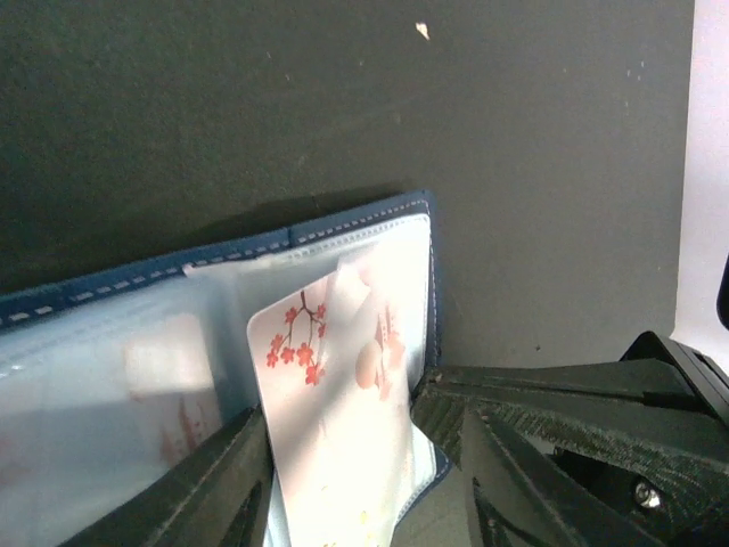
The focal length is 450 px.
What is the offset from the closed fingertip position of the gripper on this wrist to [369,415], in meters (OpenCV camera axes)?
(0.000, 0.005, 0.026)

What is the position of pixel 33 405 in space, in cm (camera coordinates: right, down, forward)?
(-5.2, 2.0, 7.0)

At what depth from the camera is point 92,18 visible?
0.243 ft

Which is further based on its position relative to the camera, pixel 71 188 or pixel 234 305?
pixel 234 305

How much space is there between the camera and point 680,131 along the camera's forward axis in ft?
1.502

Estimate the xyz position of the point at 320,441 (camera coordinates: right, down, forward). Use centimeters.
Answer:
(-1.1, 4.0, 10.8)

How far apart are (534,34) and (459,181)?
0.091 m

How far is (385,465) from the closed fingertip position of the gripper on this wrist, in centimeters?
4.0

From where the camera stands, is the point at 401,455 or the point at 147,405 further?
the point at 401,455

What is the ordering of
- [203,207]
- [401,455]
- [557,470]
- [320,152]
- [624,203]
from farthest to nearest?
[624,203]
[401,455]
[320,152]
[203,207]
[557,470]

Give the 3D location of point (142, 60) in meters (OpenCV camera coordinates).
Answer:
(-0.040, -0.039, 0.080)

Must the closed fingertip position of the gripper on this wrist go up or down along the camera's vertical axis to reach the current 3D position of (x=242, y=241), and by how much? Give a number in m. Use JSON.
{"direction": "up", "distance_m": 0.041}

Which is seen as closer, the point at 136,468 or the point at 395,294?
the point at 136,468

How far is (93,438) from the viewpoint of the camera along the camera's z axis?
0.076 meters

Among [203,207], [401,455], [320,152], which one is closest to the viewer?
[203,207]

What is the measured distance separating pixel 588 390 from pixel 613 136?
0.225 meters

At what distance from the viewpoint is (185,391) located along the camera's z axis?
87mm

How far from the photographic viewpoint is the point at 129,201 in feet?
0.264

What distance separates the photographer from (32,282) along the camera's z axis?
71 mm

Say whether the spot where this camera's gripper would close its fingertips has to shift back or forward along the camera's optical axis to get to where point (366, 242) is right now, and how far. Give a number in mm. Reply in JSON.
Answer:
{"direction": "forward", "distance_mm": 22}

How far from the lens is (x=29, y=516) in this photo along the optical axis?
0.231 ft

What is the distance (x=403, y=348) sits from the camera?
0.431 ft

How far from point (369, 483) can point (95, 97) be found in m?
0.111

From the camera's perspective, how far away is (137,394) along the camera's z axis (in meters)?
0.081

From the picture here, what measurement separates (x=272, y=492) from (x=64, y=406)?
0.049 meters

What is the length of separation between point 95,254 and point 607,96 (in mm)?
301

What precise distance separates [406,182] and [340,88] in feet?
0.117
